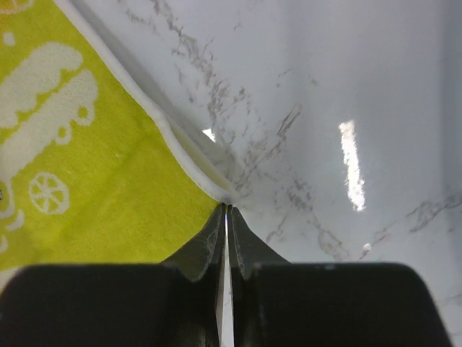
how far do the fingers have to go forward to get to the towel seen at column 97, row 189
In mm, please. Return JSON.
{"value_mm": 27}

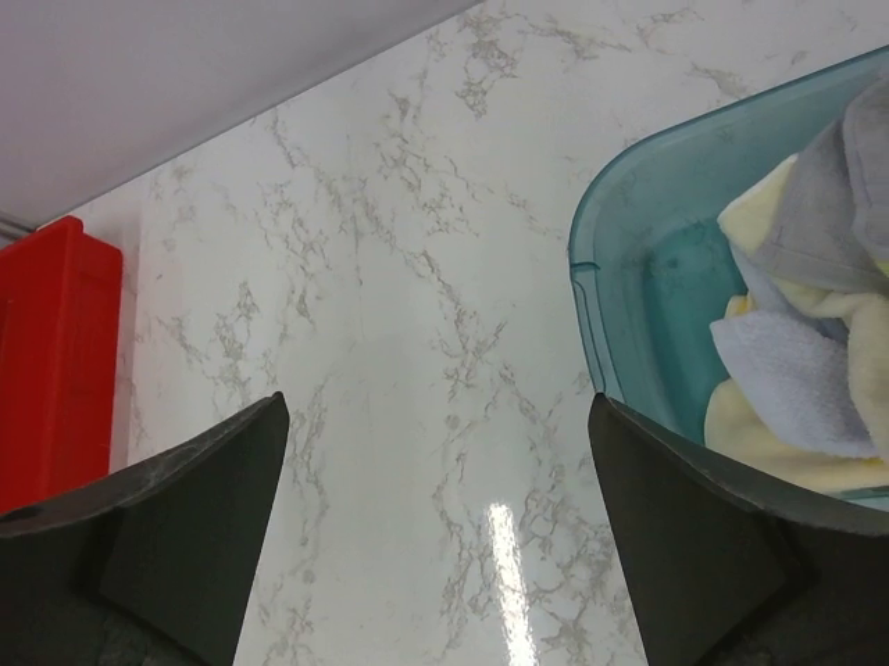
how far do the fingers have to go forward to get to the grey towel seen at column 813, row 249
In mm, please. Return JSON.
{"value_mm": 152}

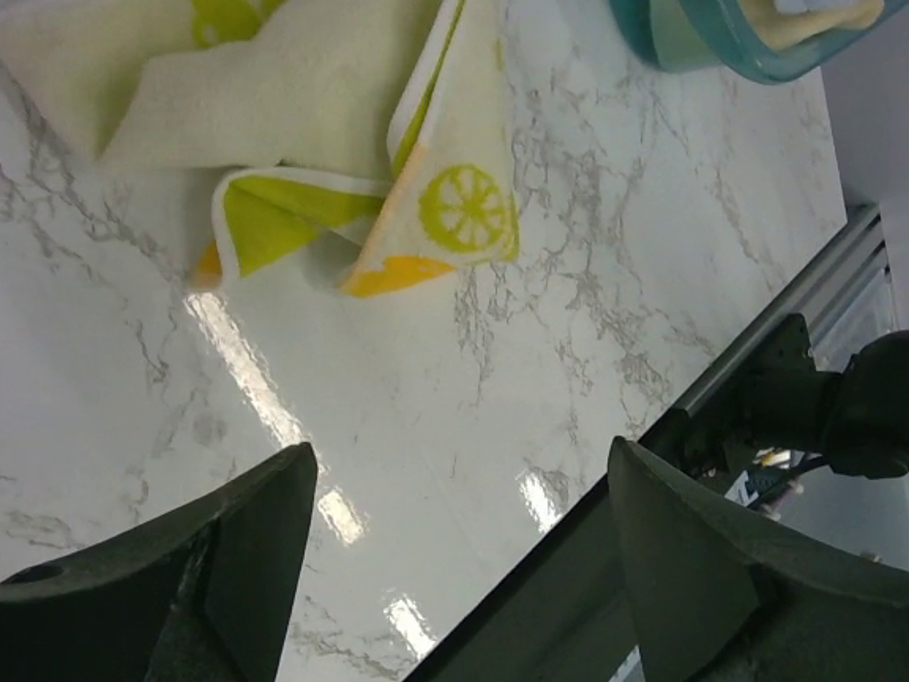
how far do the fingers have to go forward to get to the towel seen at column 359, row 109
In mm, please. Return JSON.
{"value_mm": 146}

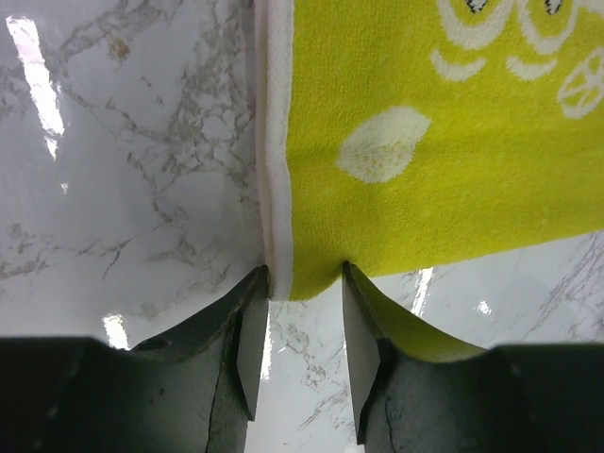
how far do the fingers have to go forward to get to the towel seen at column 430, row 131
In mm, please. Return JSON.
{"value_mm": 38}

